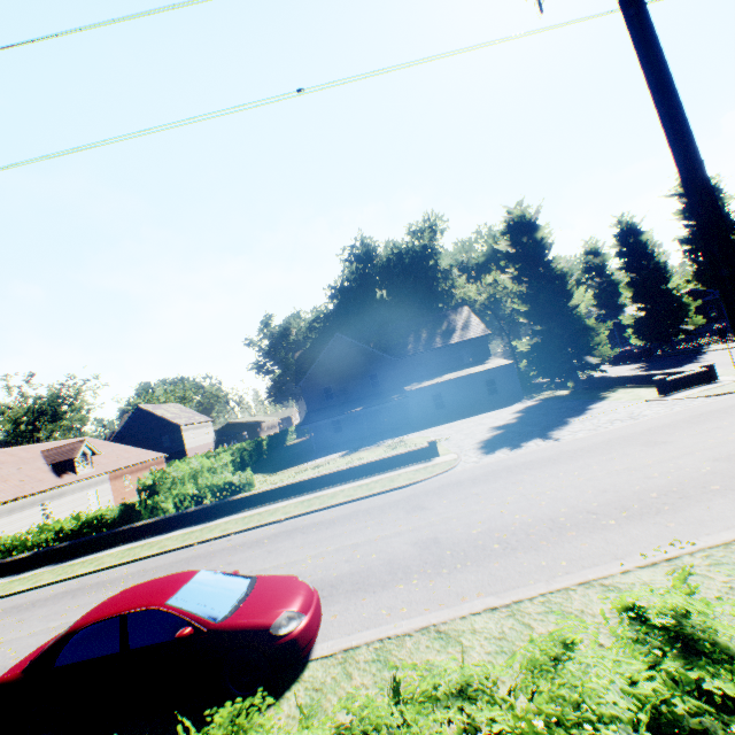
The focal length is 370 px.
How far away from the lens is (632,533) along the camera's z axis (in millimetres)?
7141

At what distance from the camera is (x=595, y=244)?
6731cm

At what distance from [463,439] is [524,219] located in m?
19.3

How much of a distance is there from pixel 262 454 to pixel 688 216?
7182 centimetres

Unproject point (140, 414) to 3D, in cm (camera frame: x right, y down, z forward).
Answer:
(-3302, 677, 5350)

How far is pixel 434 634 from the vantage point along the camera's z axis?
5648 mm

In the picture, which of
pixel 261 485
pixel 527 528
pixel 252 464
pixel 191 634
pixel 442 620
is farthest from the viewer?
pixel 252 464

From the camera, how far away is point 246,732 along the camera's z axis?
2.94 m

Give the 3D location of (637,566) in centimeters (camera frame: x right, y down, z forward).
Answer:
(437, 322, 594)

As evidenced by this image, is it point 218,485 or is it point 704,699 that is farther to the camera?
point 218,485

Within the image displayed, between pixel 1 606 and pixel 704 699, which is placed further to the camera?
pixel 1 606

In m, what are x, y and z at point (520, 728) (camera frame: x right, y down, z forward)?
(0.89, 2.09, 2.12)

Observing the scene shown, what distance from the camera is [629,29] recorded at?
4211 millimetres

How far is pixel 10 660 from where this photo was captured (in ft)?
29.1

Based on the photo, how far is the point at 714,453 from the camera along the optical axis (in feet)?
32.3

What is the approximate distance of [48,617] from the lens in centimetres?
1107

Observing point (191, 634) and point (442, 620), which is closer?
point (191, 634)

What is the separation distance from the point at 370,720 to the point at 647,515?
7557 millimetres

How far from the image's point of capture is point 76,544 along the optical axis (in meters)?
18.1

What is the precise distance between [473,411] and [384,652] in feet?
96.2

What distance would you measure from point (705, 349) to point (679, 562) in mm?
36459

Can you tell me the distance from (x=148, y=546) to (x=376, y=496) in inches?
408

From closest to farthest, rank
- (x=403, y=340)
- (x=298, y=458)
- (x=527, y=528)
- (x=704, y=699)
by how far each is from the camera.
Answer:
(x=704, y=699), (x=527, y=528), (x=298, y=458), (x=403, y=340)
